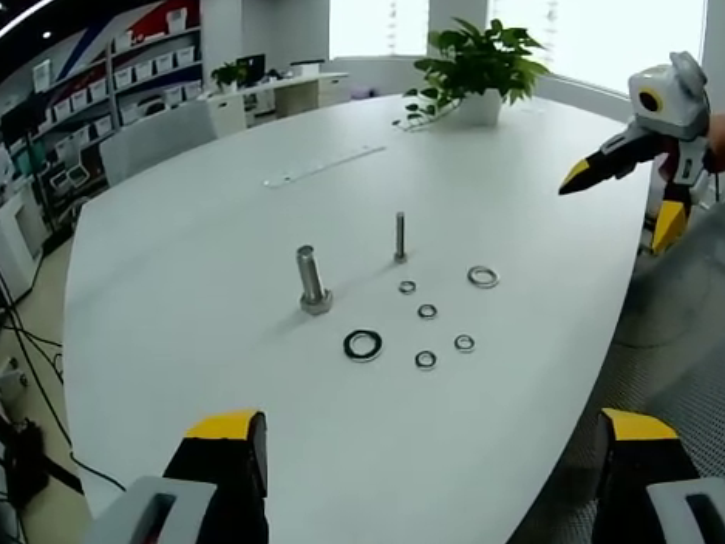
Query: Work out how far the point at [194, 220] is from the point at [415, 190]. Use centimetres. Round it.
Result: 39 cm
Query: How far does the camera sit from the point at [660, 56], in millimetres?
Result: 1216 mm
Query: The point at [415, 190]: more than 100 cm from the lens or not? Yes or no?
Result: no
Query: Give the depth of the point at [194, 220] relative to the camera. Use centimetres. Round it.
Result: 51 cm
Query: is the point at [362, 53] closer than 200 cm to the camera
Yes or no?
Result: no
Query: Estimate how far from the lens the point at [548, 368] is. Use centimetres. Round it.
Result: 25 cm
